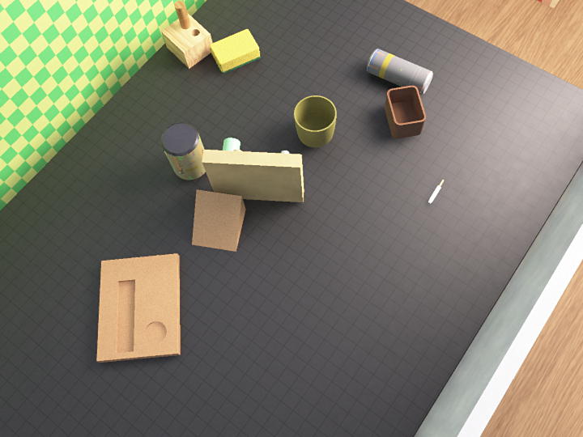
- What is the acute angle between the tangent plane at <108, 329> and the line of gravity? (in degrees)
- Around 90°.
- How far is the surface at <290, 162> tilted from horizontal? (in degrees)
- Around 1°.
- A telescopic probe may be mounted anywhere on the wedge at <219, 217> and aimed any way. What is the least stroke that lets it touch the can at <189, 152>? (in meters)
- Around 0.055 m.
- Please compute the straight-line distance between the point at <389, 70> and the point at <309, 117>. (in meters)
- Around 0.195 m.
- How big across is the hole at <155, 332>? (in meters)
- Around 0.041 m.
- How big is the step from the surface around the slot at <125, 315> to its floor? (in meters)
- Around 0.008 m.
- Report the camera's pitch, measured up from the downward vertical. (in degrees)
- Around 23°.
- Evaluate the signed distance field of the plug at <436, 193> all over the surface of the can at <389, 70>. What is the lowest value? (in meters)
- Around 0.198 m.
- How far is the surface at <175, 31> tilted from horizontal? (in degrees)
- Around 0°.
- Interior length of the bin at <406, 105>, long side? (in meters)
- Around 0.082 m.
